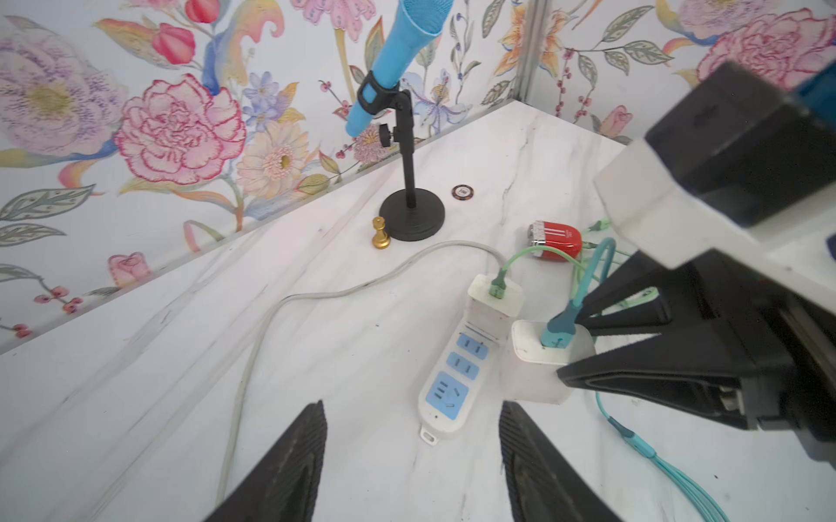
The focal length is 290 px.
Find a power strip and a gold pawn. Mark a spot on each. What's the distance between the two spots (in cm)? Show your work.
Power strip: at (471, 352), depth ~ 32.1 cm
Gold pawn: at (381, 240), depth ~ 45.2 cm
Difference in the image plane ~ 16.6 cm
Depth difference = 45.2 - 32.1 = 13.1 cm
Total distance = sqrt(difference in the image plane**2 + depth difference**2) = sqrt(16.6**2 + 13.1**2) = 21.1 cm
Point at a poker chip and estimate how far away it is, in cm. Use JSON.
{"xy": [463, 191], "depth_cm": 54.1}
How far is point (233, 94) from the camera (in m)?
0.417
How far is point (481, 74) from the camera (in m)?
0.692
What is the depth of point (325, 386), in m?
0.334
